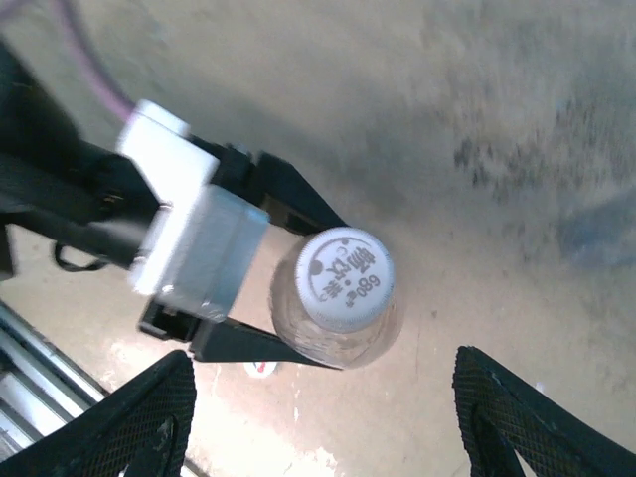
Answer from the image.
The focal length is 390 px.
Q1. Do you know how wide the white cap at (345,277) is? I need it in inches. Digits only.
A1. 1.1

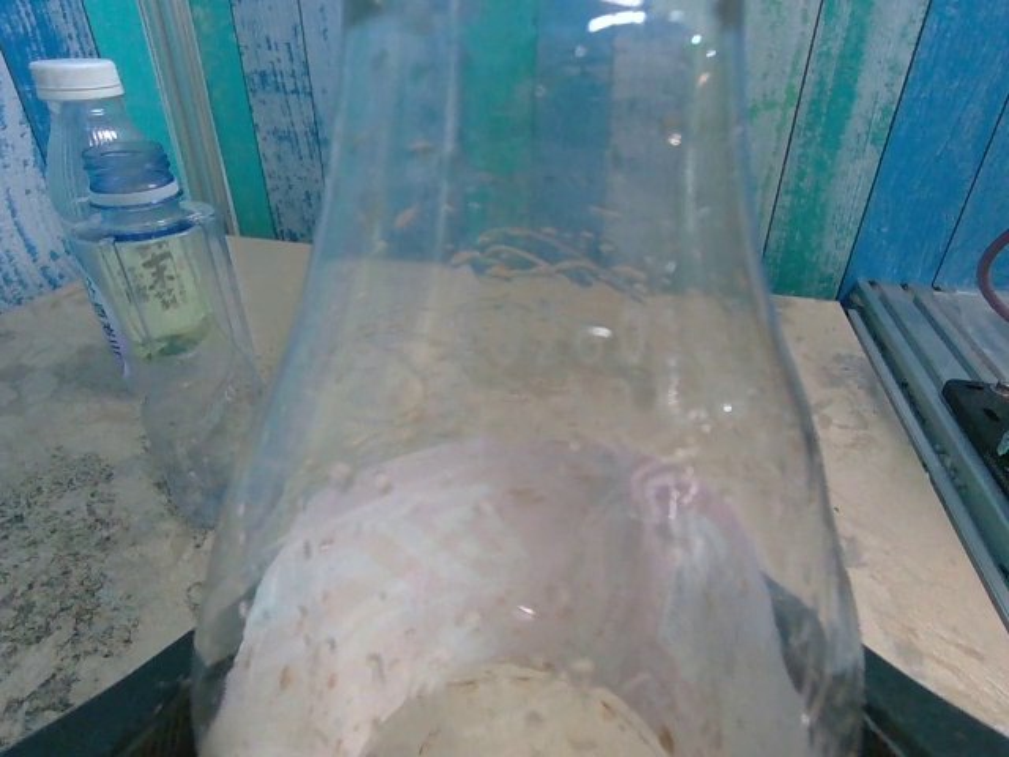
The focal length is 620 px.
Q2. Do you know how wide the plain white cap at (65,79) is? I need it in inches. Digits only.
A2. 0.8

